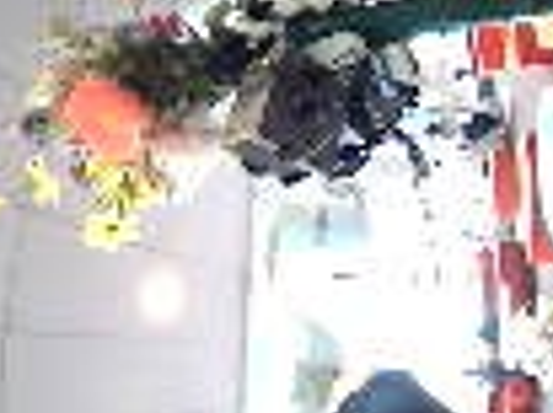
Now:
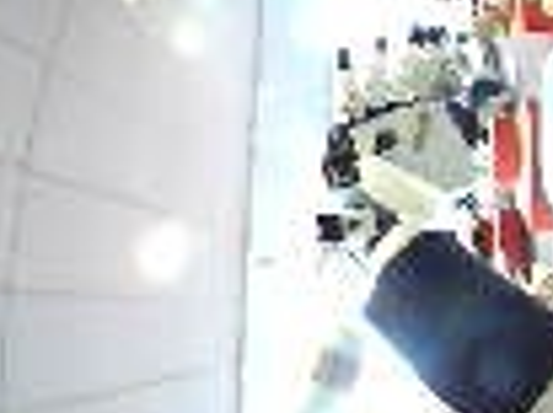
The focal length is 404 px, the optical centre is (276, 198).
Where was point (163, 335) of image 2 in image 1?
[163, 377]
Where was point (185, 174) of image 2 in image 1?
[184, 214]
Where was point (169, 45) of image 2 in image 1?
hidden
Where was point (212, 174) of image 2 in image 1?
[211, 214]
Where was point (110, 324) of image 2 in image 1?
[109, 366]
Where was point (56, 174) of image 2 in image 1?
[56, 214]
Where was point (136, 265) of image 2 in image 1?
[136, 308]
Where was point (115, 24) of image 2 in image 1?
hidden
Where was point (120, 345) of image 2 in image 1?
[119, 388]
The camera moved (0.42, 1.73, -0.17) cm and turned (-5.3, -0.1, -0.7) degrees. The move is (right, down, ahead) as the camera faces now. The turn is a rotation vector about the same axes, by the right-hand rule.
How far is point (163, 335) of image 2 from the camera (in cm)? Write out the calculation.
Same point in image 1: (163, 377)
Lens distortion: too large to triangulate
Depth ≈ 261.9 cm
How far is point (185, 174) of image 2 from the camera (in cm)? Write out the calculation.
Same point in image 1: (184, 214)
Lens distortion: small
With the camera's turn undone = (184, 214) rotated by (5.3, 0.1, 0.7) degrees = (185, 175)
Disparity in y = 175 - 174 = 1 px, too small to triangulate
Depth ≈ 301.9 cm
